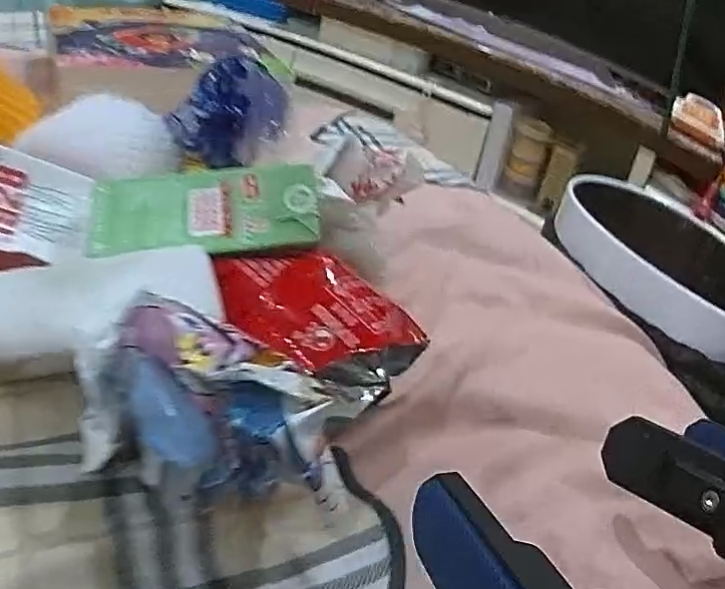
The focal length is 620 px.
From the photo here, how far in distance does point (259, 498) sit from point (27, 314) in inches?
3.59

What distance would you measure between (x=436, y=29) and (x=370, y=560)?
4.871 feet

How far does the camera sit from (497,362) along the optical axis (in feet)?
0.92

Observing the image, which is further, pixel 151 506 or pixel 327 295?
pixel 327 295

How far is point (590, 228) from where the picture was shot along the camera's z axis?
0.37 meters

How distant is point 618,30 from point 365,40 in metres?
0.67

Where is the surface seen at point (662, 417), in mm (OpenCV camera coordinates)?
(157, 58, 284)

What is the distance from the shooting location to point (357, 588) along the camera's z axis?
0.544ft

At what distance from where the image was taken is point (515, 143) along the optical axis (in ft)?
4.76

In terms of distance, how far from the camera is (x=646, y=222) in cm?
48.7

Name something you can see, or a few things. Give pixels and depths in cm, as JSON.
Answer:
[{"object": "green carton", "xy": [203, 221], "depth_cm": 21.2}, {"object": "red snack bag", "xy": [311, 309], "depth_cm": 20.1}, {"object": "white tissue pack", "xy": [82, 297], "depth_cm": 17.2}, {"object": "crumpled foil wrapper", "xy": [211, 409], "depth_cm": 15.0}]

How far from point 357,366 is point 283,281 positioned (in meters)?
0.04

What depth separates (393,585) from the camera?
0.558ft

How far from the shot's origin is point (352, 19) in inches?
60.12

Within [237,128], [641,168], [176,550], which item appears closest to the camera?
[176,550]

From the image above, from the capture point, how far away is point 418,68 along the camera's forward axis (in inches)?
59.75

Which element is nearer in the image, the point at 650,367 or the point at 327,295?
the point at 327,295

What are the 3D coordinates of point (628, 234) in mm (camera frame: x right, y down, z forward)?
(229, -49, 487)
